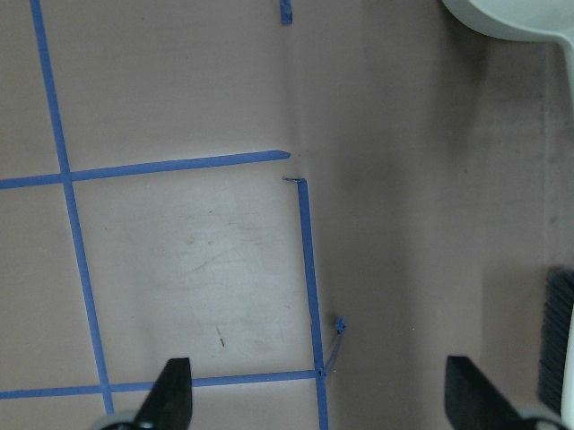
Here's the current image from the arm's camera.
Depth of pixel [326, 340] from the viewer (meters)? 0.445 meters
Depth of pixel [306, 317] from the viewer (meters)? 0.442 meters
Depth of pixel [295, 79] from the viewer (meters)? 0.403 meters
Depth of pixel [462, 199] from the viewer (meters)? 0.415 meters
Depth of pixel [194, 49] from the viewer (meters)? 0.402 meters
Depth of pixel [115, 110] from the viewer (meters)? 0.415 meters
